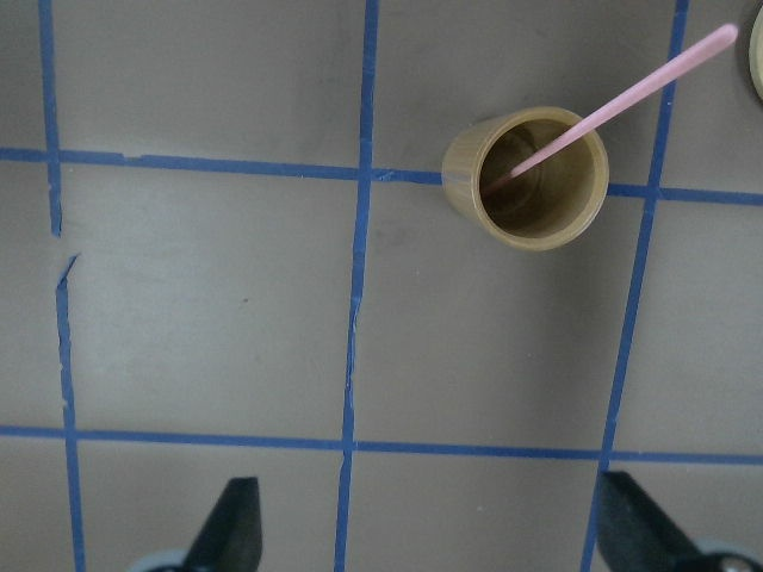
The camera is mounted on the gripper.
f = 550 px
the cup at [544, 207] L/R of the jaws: right
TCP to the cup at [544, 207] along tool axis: 25.2 cm
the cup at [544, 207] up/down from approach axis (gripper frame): up by 8.7 cm
